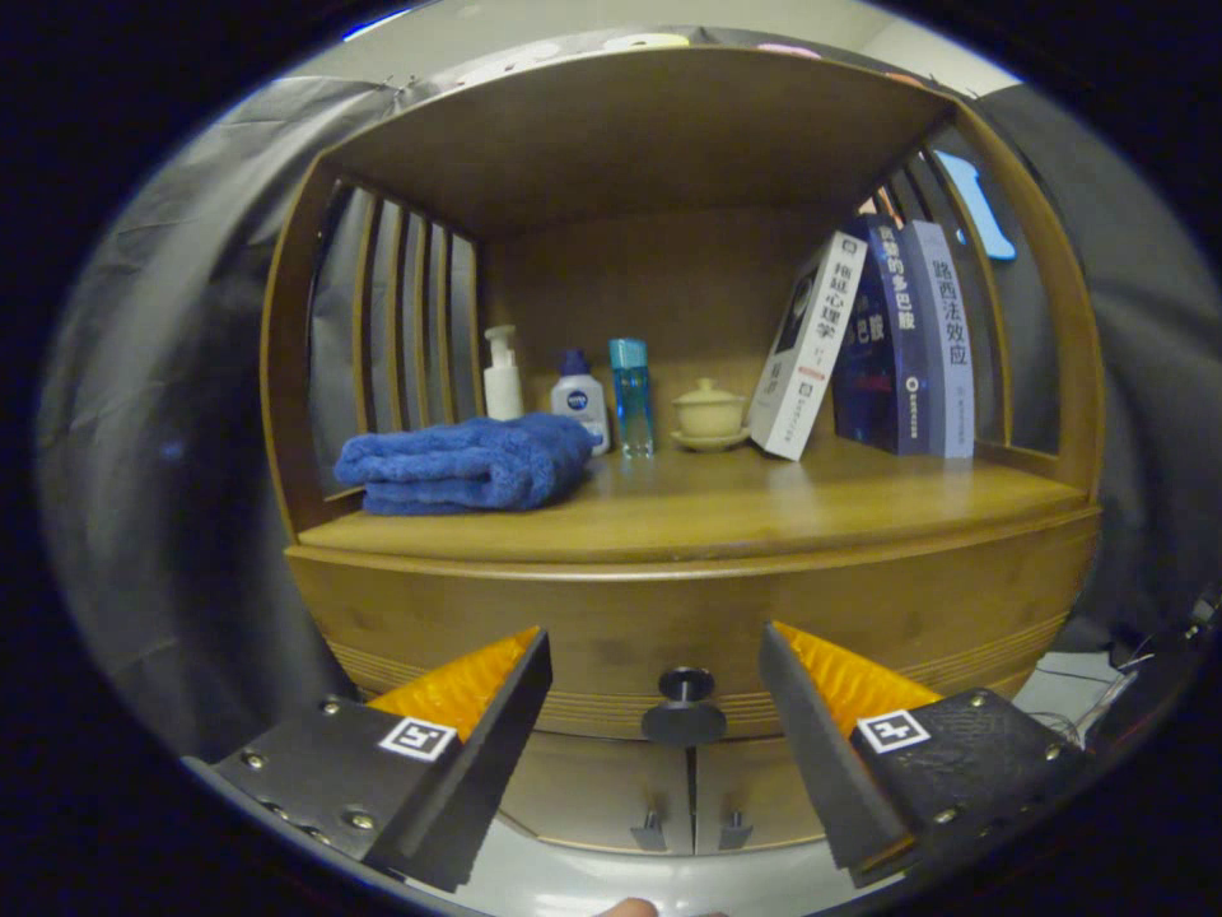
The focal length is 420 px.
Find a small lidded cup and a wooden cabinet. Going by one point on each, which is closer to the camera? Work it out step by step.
Small lidded cup: pixel (709, 414), depth ≈ 40.8 cm
Wooden cabinet: pixel (699, 611), depth ≈ 17.4 cm
Compare the depths: 17.4 < 40.8
Answer: wooden cabinet
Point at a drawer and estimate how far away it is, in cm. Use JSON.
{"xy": [597, 624], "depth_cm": 18.1}
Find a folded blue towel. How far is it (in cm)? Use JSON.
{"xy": [470, 465], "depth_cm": 24.3}
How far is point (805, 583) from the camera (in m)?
0.167
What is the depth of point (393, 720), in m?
0.065
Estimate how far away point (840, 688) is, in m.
0.094
